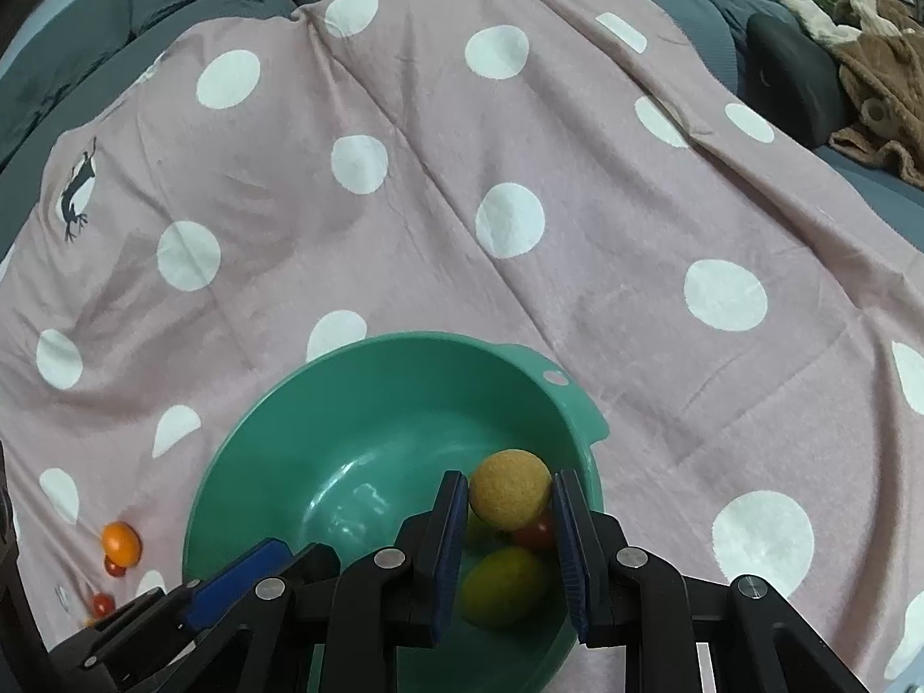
Would a 4cm slot accommodate the yellow-green fruit located at x=512, y=480 widthwise? (yes/no)
Answer: Yes
Next, the distance between the small red tomato located at x=538, y=536 and the yellow-green fruit located at x=512, y=480.
Answer: ~6.6cm
Checking: how far is the green bowl located at x=348, y=448 from my camera right now?
Answer: ~23.9cm
Depth reading at the small red tomato located at x=538, y=536?
Answer: ~16.7cm
